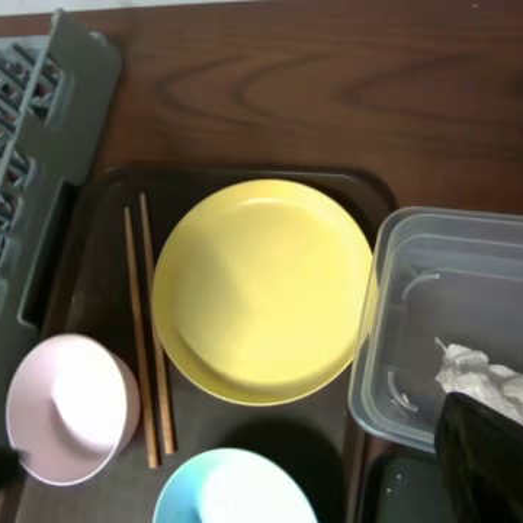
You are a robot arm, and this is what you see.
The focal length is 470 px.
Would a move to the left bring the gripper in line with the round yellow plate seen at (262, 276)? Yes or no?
No.
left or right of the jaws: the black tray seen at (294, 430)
Right.
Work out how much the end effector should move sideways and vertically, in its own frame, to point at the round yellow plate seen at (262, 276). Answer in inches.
Right 2.1in, down 4.3in.
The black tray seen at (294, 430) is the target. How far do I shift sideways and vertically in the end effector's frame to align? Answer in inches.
Right 2.9in, down 7.8in.
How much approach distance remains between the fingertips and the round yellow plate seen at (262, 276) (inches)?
11.3in.
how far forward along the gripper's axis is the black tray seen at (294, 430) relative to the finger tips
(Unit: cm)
20.3cm.
